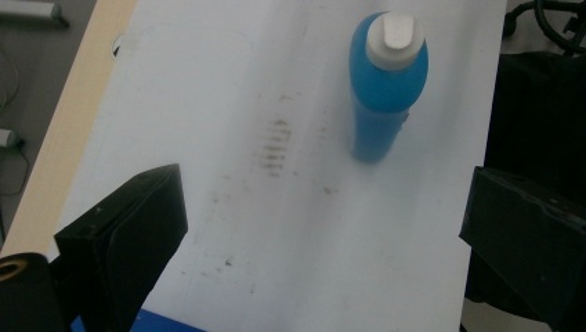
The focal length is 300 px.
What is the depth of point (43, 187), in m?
0.420
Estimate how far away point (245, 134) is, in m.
0.380
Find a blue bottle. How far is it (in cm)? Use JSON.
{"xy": [387, 47], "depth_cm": 16.8}
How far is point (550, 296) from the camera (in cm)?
6.3
